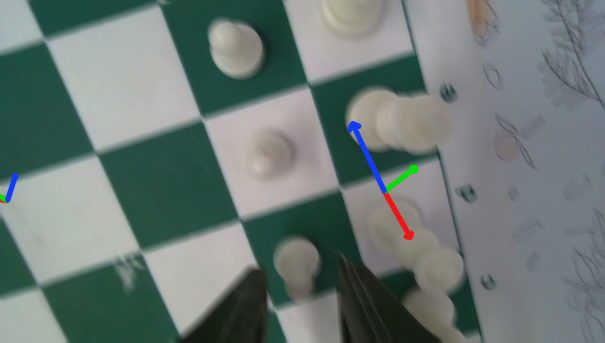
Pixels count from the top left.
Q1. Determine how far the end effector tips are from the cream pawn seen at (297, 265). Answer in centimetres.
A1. 1.0

